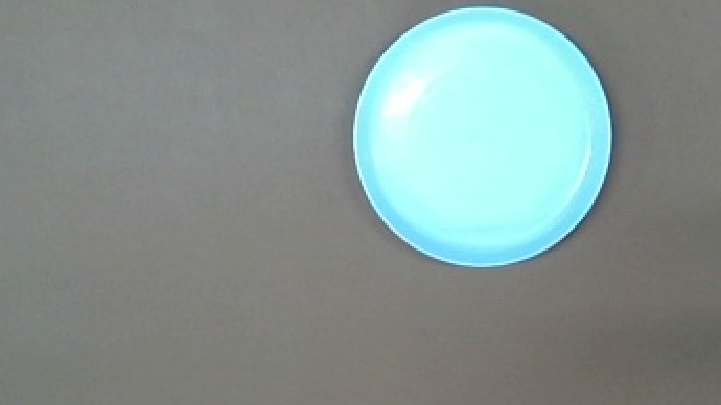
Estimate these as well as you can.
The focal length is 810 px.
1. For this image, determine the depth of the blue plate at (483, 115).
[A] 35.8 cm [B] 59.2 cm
[B] 59.2 cm
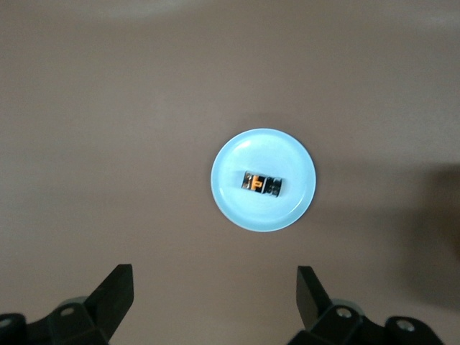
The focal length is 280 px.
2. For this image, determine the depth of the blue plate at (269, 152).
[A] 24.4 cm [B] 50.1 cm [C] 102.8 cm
[B] 50.1 cm
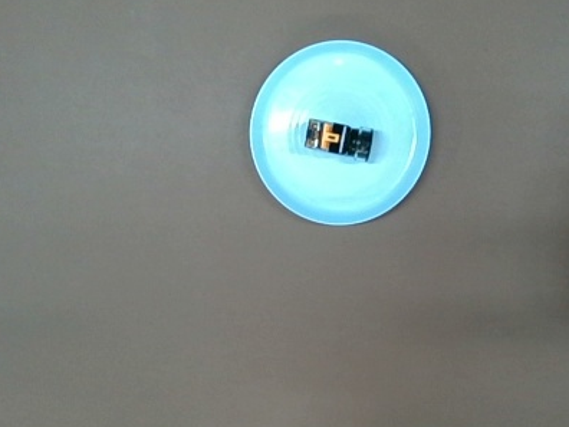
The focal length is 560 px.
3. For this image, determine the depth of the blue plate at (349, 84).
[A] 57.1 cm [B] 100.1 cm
[A] 57.1 cm
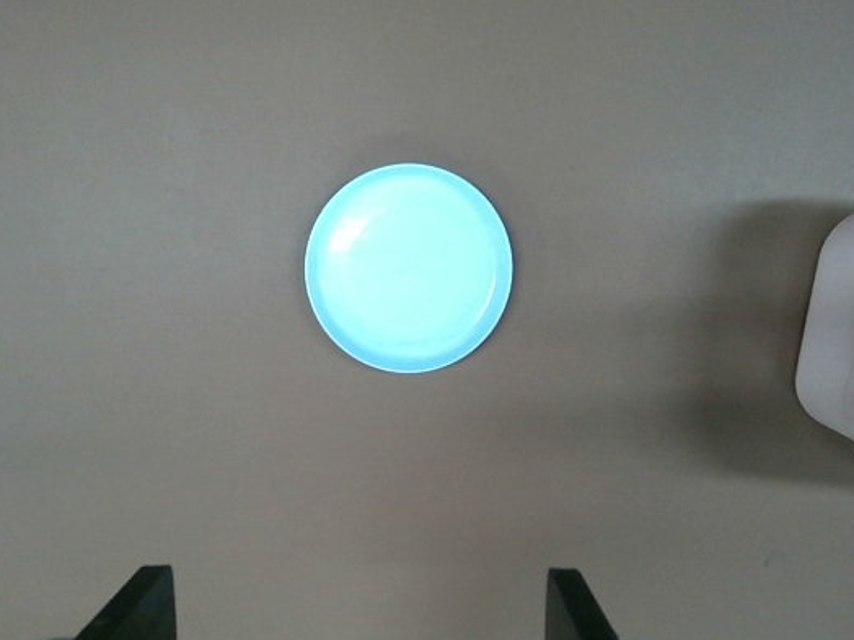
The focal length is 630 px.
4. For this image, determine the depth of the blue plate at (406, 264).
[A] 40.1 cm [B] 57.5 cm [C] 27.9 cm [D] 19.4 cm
[B] 57.5 cm
